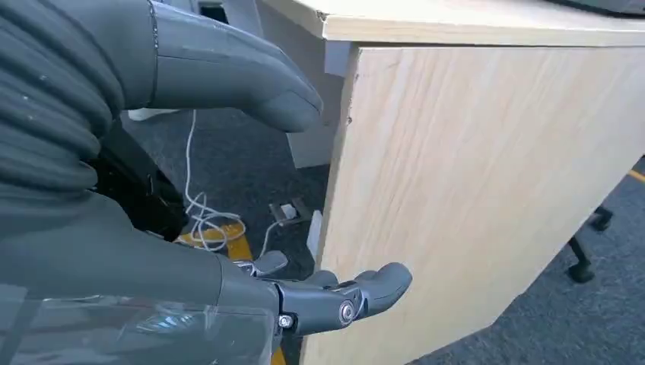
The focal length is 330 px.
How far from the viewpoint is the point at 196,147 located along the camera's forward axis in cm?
129.0

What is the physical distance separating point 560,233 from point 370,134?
1.829 feet

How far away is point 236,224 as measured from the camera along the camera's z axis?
0.996 meters

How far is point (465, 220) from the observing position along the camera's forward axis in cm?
43.4

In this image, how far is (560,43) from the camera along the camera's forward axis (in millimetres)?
291

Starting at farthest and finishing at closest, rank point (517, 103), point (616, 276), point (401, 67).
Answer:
point (616, 276), point (517, 103), point (401, 67)

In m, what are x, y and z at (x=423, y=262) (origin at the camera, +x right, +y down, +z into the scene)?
(0.140, 0.109, 0.459)

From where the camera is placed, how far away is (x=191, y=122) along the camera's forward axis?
144.4 cm

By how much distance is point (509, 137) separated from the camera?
353 millimetres

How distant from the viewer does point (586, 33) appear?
0.966 feet

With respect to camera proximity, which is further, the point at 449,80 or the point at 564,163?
the point at 564,163

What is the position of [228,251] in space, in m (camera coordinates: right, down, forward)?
(-0.261, 0.184, 0.908)

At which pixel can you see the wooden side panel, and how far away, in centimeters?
(471, 198), 40.2 centimeters

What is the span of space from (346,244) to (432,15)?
0.744 feet

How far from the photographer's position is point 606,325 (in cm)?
92.6

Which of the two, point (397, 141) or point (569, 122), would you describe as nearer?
point (397, 141)

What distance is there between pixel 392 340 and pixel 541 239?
0.333m

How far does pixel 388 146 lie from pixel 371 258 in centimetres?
16.1
